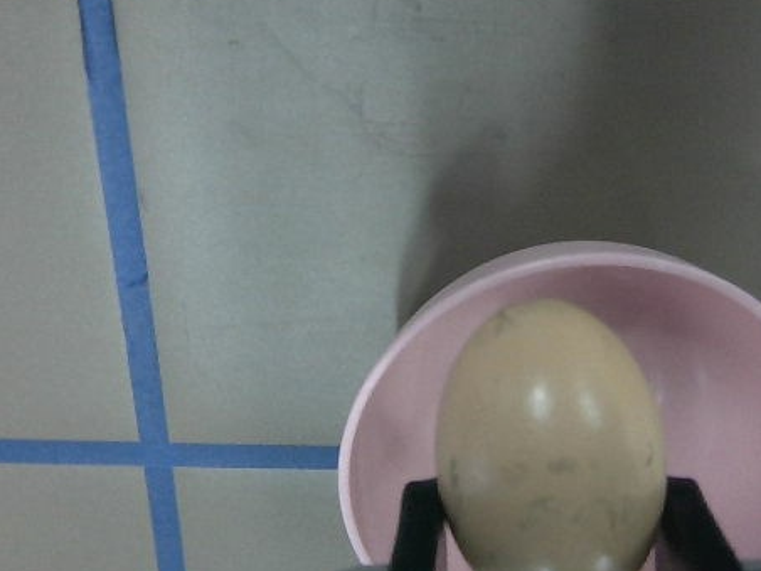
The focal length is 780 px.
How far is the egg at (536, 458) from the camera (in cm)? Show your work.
Real size ≈ 4.3 cm
Edges: (436, 458), (664, 458)
Size in the image = 664 - 436 = 228 px
Depth = focal length * real size / size in the image = 780 * 4.3 / 228 = 14.7 cm
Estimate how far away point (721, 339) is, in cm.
23.0
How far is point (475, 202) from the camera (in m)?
0.241
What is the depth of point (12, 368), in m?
0.256
